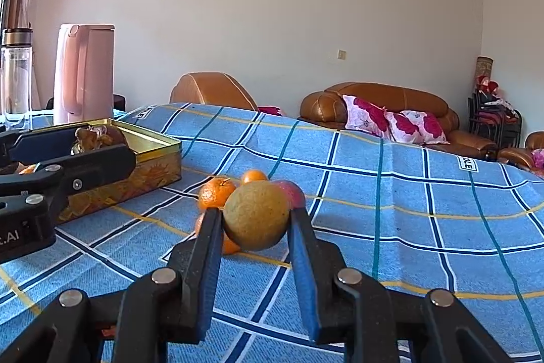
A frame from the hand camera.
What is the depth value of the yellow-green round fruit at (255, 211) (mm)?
110 mm.
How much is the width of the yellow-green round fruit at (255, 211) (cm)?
2.4 cm.
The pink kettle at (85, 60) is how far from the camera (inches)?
19.9 in.
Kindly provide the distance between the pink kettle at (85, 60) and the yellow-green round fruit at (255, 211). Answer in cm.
53.2 cm.
